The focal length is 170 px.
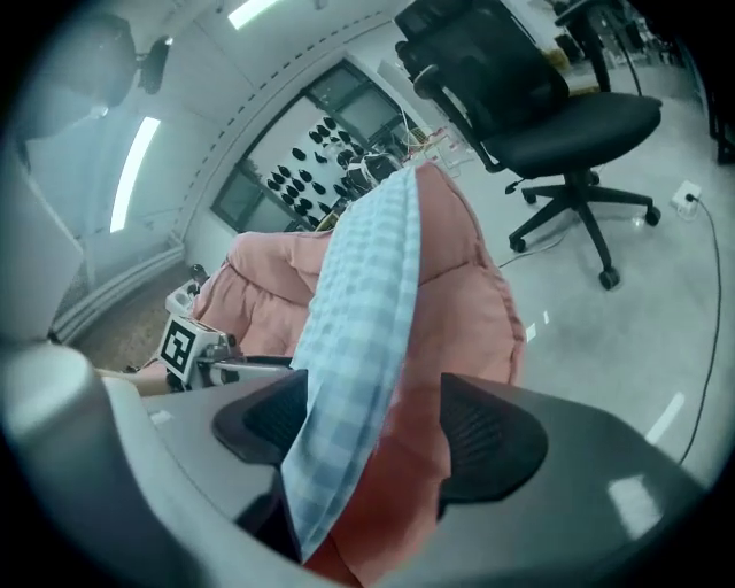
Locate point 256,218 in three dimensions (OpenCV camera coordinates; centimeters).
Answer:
(-206.1, -122.6, 260.4)

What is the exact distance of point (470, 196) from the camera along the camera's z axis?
3.890 feet

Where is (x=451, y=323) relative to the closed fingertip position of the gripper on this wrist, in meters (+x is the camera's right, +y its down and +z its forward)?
(0.108, -0.007, 0.100)

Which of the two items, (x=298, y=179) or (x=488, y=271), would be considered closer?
(x=488, y=271)

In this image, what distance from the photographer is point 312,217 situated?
280.0cm

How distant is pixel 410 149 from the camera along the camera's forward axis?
225.5cm

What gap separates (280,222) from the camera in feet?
8.928

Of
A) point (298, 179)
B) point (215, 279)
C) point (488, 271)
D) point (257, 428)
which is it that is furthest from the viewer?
point (298, 179)

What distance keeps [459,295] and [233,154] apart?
3.569 metres

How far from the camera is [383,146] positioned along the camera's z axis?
2375 mm

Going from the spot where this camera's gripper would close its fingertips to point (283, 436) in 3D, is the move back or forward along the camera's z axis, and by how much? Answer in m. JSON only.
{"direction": "back", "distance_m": 0.048}

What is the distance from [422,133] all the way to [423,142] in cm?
26.2

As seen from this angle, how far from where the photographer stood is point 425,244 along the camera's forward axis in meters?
0.228

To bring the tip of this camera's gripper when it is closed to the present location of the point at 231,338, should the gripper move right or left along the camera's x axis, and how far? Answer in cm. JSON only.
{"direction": "left", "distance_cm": 19.1}

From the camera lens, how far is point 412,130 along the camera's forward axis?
2143mm

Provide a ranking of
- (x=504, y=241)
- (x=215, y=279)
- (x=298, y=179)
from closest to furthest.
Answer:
(x=215, y=279), (x=504, y=241), (x=298, y=179)

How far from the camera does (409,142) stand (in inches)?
89.81

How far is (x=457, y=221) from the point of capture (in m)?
0.211

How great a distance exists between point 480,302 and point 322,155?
3.191 metres

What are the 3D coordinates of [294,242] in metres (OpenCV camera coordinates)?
(-0.210, -0.121, 0.432)

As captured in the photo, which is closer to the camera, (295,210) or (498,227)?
(498,227)

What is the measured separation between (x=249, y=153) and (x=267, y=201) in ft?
3.002

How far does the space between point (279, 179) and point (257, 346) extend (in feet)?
10.002

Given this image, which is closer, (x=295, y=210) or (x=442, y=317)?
(x=442, y=317)

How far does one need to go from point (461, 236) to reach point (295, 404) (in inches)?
9.88

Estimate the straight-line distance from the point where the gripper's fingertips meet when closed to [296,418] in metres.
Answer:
0.050

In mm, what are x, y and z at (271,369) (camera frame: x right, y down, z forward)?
(-115, 93, 169)
